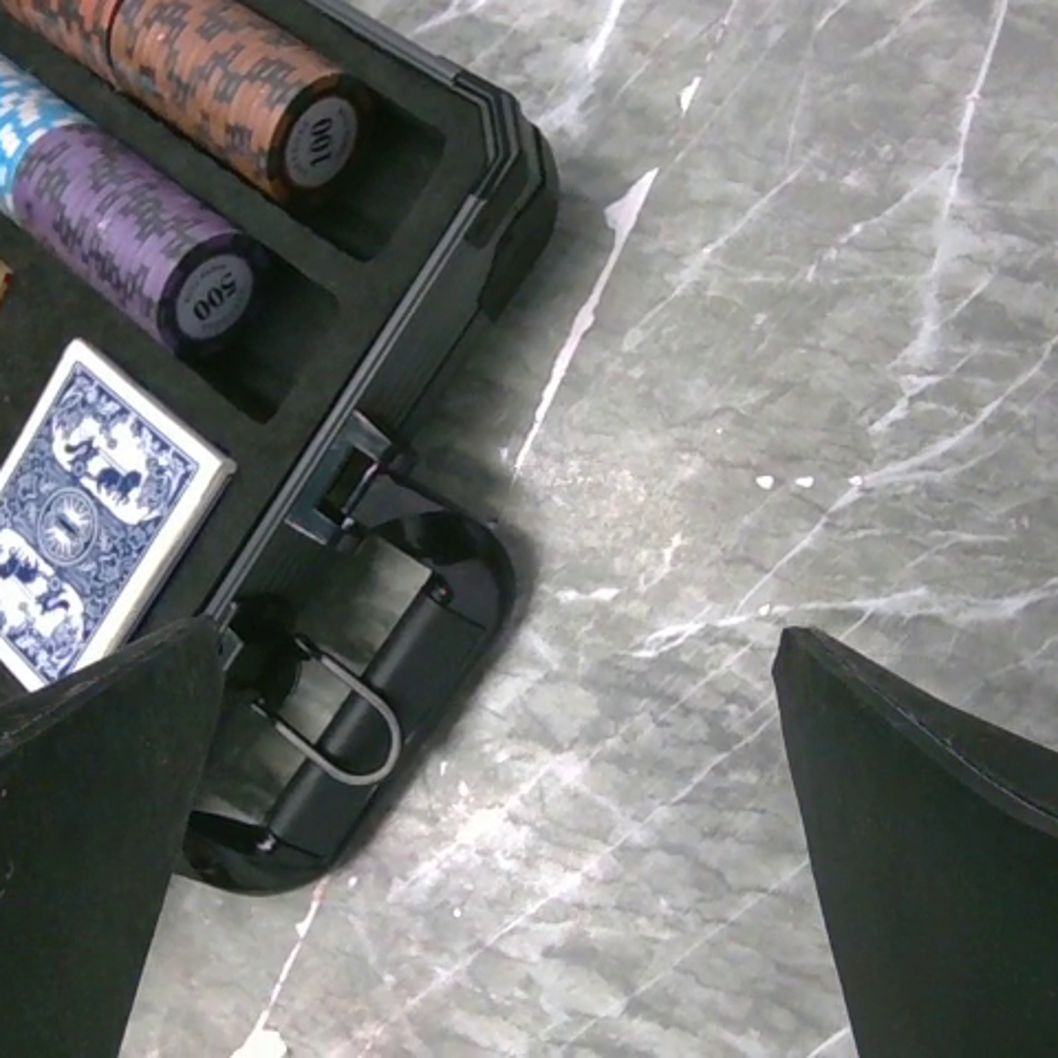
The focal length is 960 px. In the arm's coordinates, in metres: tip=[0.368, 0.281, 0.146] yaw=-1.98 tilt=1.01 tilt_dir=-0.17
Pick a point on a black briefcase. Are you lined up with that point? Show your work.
Black briefcase: pixel (400, 252)
Spot straight below the gripper: (678, 634)
Gap right in the image ~ -0.060 m
Gap up in the image ~ 0.100 m
Image right, in the arm's axes = (cos(yaw), sin(yaw)) = (cos(-1.98), sin(-1.98)) = (-0.398, -0.917)
Image up, in the arm's axes = (-sin(yaw), cos(yaw)) = (0.917, -0.398)
Move = gap right * image right + gap up * image up = -0.060 * (-0.398, -0.917) + 0.100 * (0.917, -0.398) = (0.116, 0.015) m
New position = tip + move = (0.368, 0.281) + (0.116, 0.015) = (0.484, 0.296) m
Length of the move = sqrt(0.116**2 + 0.015**2) = 0.117 m
Lined up (within 0.02 m)? 0.117 >= 0.02, so no
